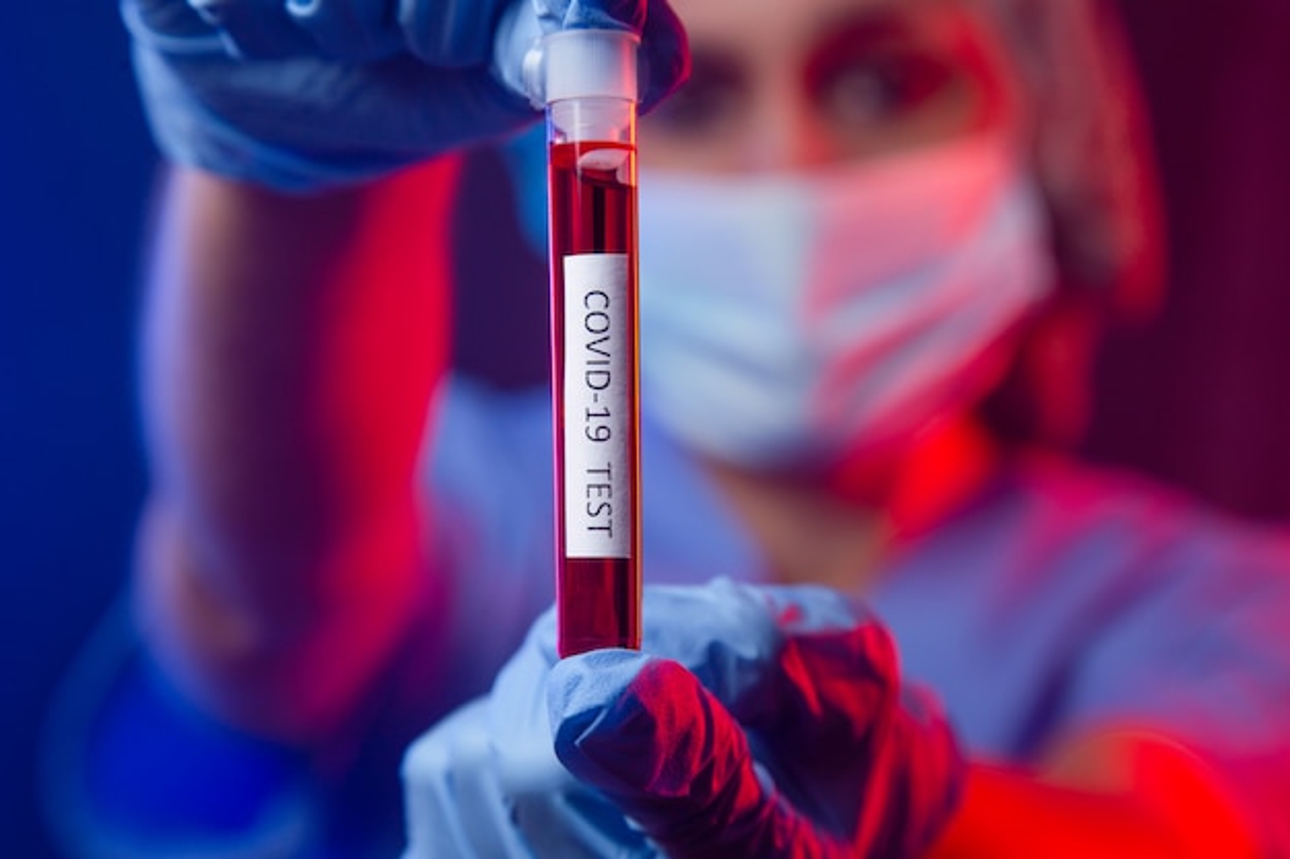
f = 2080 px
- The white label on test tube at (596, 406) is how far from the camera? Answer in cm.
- Along the camera's viewing axis, the white label on test tube at (596, 406) is 28.9 cm out.
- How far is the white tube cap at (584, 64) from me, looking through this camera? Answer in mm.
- The white tube cap at (584, 64) lies at roughly 284 mm from the camera.
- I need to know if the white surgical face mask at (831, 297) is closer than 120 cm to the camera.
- Yes
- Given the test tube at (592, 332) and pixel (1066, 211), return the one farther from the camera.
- Of the test tube at (592, 332) and pixel (1066, 211), the one with the larger depth is pixel (1066, 211).
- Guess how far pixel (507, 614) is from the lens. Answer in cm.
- The distance from the camera to pixel (507, 614) is 49.6 cm.
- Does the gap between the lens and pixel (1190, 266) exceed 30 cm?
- Yes
